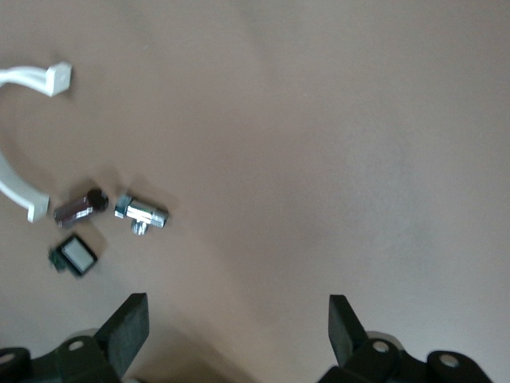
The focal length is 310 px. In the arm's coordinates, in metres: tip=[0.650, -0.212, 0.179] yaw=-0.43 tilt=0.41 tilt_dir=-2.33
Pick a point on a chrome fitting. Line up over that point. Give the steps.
Chrome fitting: pixel (141, 213)
Where the gripper would land: (270, 174)
Offset right in the picture ~ -0.148 m
Offset up in the picture ~ -0.048 m
Picture right, in the arm's axes = (cos(yaw), sin(yaw)) = (cos(-0.43), sin(-0.43)) = (0.909, -0.417)
Picture up, in the arm's axes = (-sin(yaw), cos(yaw)) = (0.417, 0.909)
Move = offset right * picture right + offset up * picture up = -0.148 * (0.909, -0.417) + (-0.048) * (0.417, 0.909) = (-0.155, 0.018) m
Goal = tip + move = (0.650, -0.212) + (-0.155, 0.018) = (0.495, -0.194) m
Length of the move = sqrt((-0.155)**2 + 0.018**2) = 0.156 m
Lined up before the move (within 0.02 m)? 0.156 >= 0.02, so no
